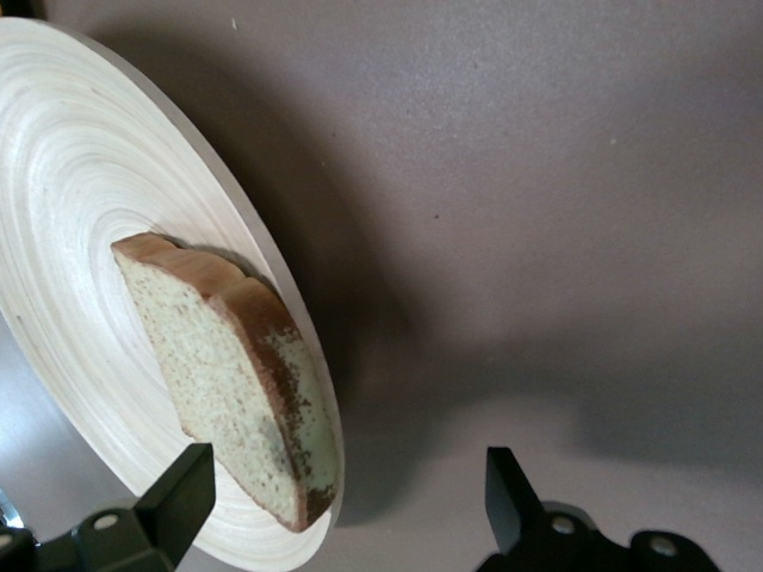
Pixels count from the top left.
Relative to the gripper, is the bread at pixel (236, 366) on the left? yes
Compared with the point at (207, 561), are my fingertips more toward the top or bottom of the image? top
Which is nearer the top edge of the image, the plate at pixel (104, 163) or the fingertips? the plate at pixel (104, 163)
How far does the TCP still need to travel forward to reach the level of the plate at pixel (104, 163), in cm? 6.0 centimeters
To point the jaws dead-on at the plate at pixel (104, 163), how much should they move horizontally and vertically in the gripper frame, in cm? 11.7 centimeters left / 11.1 centimeters up
